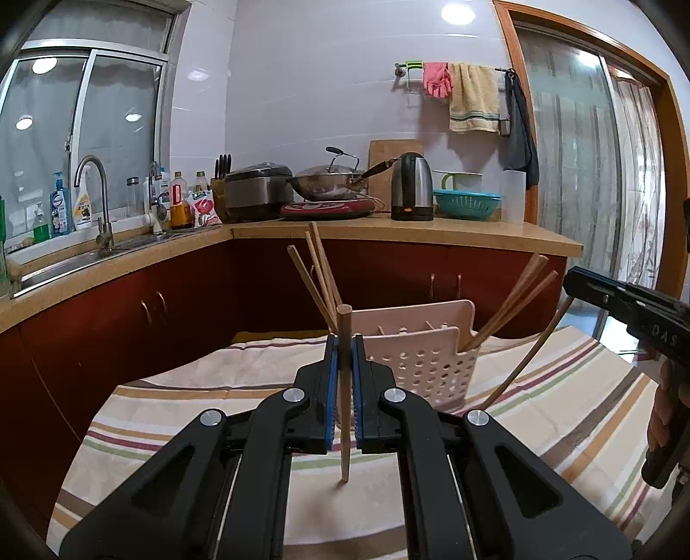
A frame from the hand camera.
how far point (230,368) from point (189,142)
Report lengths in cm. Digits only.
135.0

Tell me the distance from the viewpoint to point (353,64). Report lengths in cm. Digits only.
104.4

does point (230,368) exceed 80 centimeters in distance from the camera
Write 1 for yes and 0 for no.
0

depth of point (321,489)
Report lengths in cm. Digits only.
21.4

